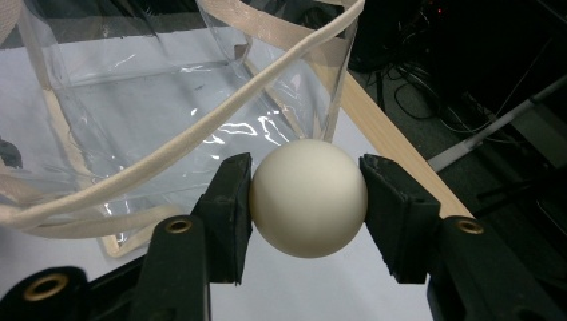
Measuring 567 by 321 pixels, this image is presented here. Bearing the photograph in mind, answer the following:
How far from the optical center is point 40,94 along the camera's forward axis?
0.303 m

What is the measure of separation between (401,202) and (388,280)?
0.930ft

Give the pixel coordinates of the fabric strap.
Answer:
(201,134)

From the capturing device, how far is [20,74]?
0.308 m

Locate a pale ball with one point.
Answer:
[308, 198]

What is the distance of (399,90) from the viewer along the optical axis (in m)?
1.626

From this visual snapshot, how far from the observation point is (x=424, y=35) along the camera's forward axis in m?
1.713

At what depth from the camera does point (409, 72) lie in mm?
1733

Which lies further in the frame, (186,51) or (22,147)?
(186,51)

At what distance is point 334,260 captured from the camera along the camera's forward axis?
30.5 centimetres

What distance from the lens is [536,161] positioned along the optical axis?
154.4cm

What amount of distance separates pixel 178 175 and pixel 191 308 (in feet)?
0.894

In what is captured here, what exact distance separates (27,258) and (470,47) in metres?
1.685

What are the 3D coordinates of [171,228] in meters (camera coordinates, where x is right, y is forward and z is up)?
(-0.026, 0.067, -0.016)

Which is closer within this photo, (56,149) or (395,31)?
(56,149)

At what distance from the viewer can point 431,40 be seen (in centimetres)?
170.6

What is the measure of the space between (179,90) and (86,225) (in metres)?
0.258

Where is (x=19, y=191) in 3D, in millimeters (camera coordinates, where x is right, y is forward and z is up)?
(-119, 130, -14)

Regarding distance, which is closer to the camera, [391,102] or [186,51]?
[186,51]
